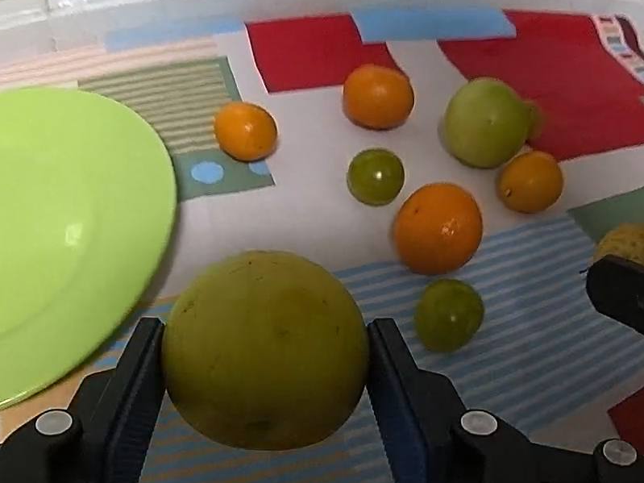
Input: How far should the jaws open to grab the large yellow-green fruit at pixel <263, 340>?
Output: Just about 46 mm.
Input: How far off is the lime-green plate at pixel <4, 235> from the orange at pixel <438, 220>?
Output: approx 206 mm
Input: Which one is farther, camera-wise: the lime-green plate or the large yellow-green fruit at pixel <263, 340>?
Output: My answer is the lime-green plate.
